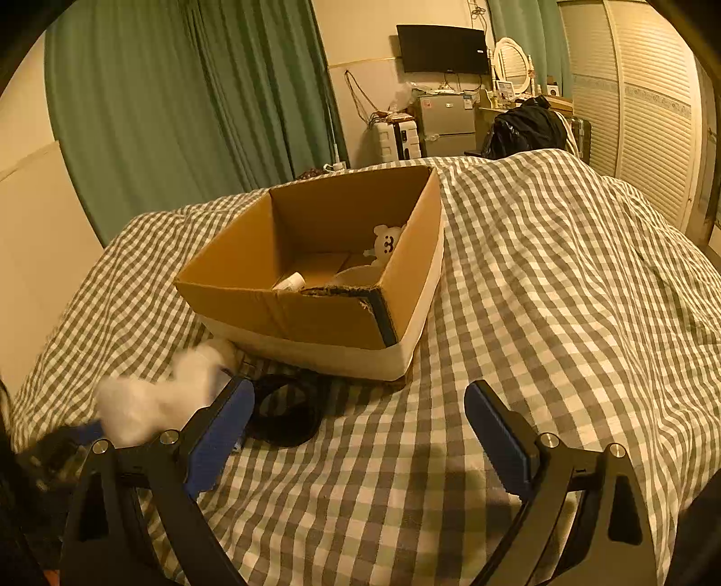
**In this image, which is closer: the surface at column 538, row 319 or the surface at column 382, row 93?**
The surface at column 538, row 319.

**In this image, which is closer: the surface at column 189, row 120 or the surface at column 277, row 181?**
The surface at column 189, row 120.

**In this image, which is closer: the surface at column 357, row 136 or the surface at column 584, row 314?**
The surface at column 584, row 314.

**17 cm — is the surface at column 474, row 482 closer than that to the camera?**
Yes.

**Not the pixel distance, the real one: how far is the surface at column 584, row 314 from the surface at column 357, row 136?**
223 cm.

